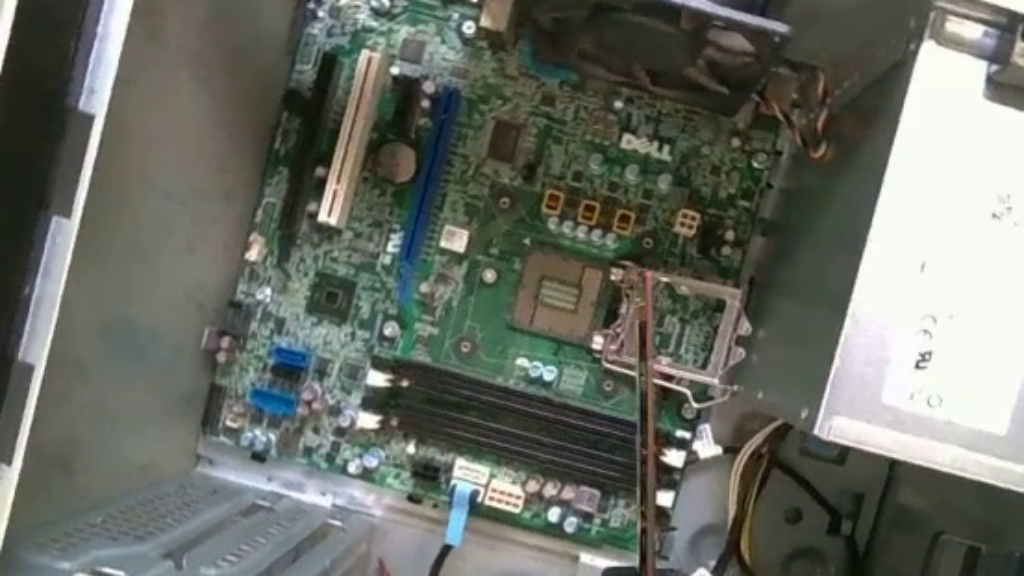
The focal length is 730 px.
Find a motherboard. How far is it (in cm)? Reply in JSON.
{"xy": [421, 338], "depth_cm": 37.0}
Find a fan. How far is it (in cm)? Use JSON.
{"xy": [643, 6], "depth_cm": 23.9}
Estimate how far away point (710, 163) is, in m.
0.369
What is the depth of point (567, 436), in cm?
37.2
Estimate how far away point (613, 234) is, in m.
0.365
